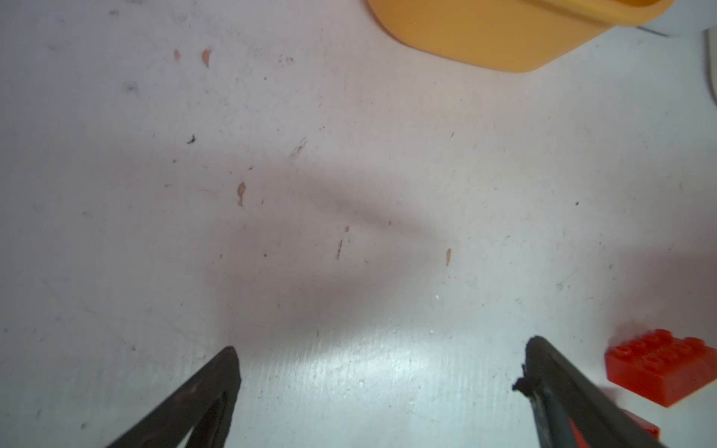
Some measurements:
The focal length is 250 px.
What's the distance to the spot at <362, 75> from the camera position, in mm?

144 millimetres.

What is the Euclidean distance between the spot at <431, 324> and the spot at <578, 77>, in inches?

8.2 inches.

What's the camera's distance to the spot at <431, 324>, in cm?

15.1 centimetres.

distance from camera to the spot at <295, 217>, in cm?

13.2 centimetres.

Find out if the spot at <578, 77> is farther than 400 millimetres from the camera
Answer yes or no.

No.

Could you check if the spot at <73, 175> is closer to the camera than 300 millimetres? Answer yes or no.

Yes.

